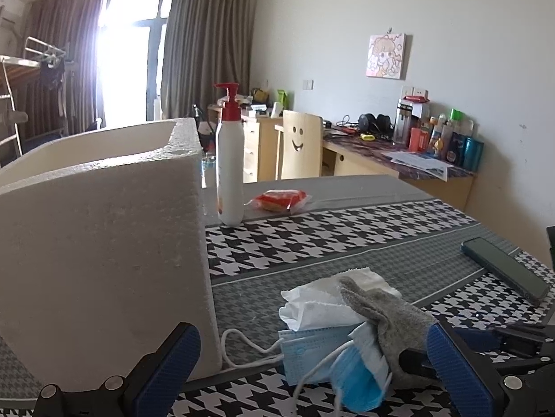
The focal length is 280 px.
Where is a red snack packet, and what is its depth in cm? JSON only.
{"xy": [281, 201], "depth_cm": 43.4}
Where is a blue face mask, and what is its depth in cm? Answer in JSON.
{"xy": [332, 361], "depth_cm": 18.4}
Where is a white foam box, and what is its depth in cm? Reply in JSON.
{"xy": [88, 245], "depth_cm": 9.9}
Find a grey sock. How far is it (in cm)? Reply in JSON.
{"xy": [392, 319], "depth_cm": 20.2}
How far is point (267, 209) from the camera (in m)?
0.445
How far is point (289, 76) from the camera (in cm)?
232.5
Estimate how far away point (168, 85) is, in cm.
273.4
